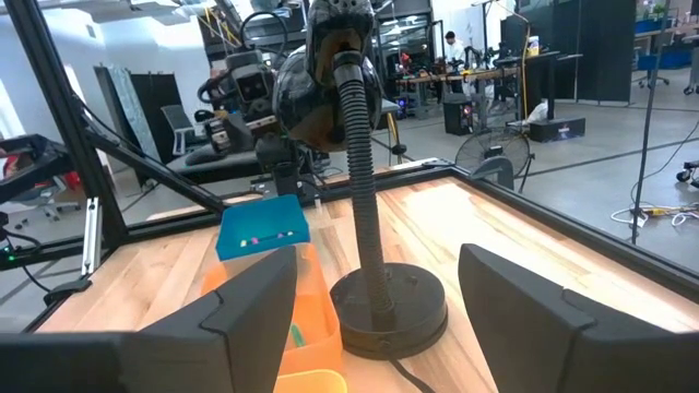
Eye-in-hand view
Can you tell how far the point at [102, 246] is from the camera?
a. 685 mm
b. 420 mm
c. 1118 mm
a.
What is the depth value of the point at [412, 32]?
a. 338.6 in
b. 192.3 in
b.
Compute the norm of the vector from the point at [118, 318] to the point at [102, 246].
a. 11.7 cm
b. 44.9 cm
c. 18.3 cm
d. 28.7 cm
d.
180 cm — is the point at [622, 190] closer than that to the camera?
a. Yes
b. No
b.
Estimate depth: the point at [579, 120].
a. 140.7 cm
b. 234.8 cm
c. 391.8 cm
c.
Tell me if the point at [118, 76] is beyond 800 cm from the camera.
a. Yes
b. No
b.
